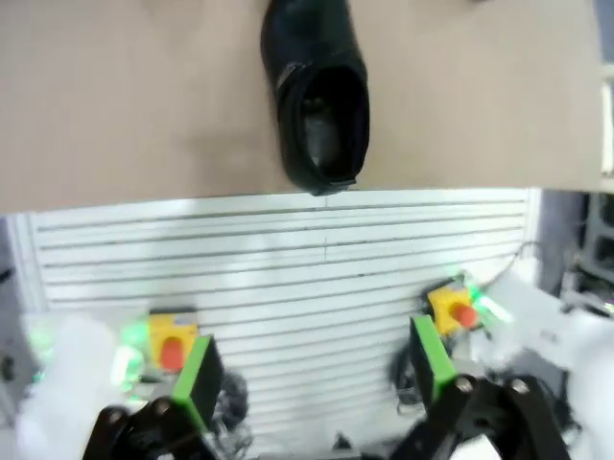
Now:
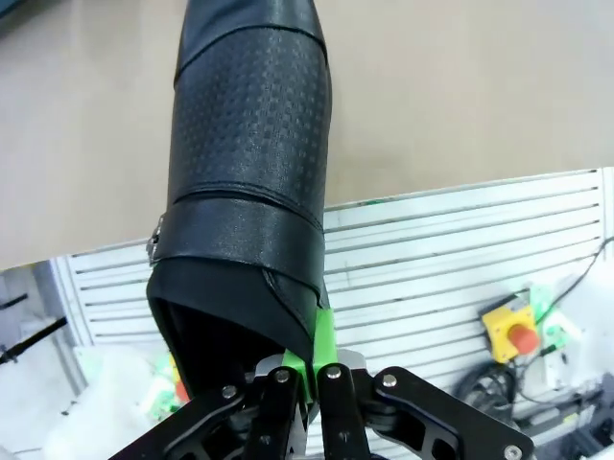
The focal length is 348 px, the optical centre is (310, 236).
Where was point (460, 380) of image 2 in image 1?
[402, 350]
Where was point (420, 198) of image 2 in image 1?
[392, 191]
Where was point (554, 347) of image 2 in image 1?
[482, 325]
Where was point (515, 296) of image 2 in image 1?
[453, 280]
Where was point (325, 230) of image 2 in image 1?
[310, 208]
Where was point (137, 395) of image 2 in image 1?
[111, 366]
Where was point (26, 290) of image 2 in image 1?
out of view
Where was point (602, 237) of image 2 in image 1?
[522, 240]
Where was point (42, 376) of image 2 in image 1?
out of view
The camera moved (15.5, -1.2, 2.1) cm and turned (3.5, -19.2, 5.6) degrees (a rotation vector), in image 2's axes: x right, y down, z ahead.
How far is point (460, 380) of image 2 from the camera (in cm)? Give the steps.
In image 1: (402, 350)
Lens distortion: too large to triangulate
Depth by eye ≈ 53.7 cm
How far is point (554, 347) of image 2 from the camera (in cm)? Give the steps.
In image 1: (482, 325)
Lens distortion: too large to triangulate
Depth by eye ≈ 46.6 cm
